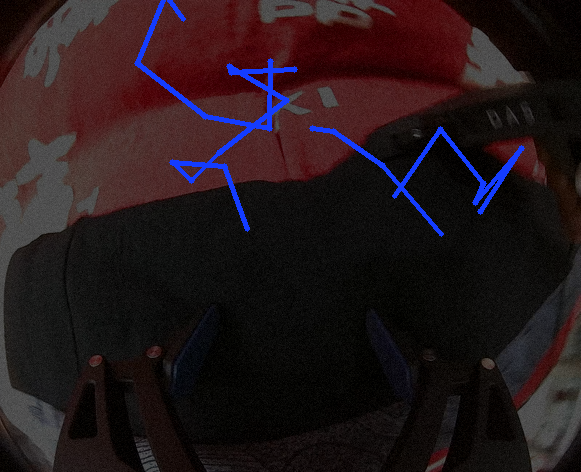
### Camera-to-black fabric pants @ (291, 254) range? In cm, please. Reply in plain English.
Looking through the camera, the black fabric pants @ (291, 254) are about 13.6 centimeters away.

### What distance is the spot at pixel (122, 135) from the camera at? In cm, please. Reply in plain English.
The camera sees the spot at pixel (122, 135) at a depth of 19.5 centimeters.

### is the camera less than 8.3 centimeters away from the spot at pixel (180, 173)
nope

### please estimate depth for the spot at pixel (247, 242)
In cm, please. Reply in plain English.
From the viewpoint of this photo, the spot at pixel (247, 242) is 13.9 centimeters away.

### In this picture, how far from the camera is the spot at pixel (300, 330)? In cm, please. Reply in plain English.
The estimated depth of the spot at pixel (300, 330) from the camera is 12.1 centimeters.

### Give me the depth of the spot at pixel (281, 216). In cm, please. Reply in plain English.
The spot at pixel (281, 216) lies at roughly 14.2 centimeters from the camera.

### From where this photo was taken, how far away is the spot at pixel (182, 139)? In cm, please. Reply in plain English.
Looking through the camera, the spot at pixel (182, 139) is about 18.8 centimeters away.

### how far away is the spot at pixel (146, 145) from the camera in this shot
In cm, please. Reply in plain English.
In camera coordinates, the spot at pixel (146, 145) has a depth of 18.4 centimeters.

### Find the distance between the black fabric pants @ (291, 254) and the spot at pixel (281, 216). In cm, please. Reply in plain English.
A string stretched from the black fabric pants @ (291, 254) to the spot at pixel (281, 216) would measure 2.6 centimeters.

